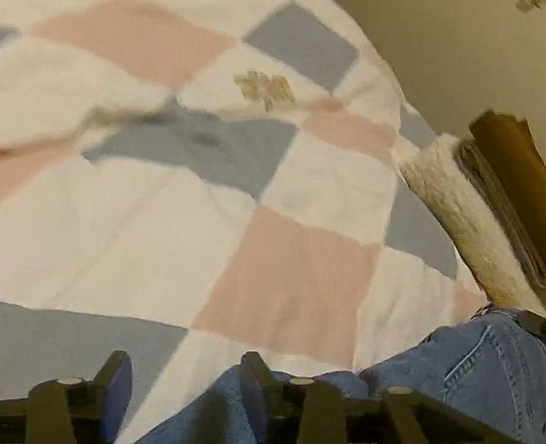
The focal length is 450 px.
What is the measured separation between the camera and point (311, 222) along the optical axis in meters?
0.366

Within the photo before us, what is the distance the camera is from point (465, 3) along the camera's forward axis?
1372 mm

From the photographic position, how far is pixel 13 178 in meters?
0.219

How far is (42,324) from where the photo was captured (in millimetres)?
176

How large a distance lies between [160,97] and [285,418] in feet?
1.002

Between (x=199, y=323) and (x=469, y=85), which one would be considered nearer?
(x=199, y=323)

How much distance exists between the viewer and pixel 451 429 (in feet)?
0.266

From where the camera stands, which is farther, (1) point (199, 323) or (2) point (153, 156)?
(2) point (153, 156)

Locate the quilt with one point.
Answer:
[75, 205]

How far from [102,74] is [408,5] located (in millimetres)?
1527

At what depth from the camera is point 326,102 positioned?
0.540 m

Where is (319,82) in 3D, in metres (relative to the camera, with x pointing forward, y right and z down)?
(0.541, 0.061, -0.171)

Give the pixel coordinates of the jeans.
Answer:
[469, 381]

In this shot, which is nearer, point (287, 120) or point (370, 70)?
point (287, 120)

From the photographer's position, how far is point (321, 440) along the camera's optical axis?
7.6cm

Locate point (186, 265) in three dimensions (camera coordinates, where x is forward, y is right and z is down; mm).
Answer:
(239, -46, 23)

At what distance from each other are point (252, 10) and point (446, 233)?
14.09 inches

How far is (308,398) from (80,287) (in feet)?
0.472

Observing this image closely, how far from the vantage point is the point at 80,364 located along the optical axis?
173mm
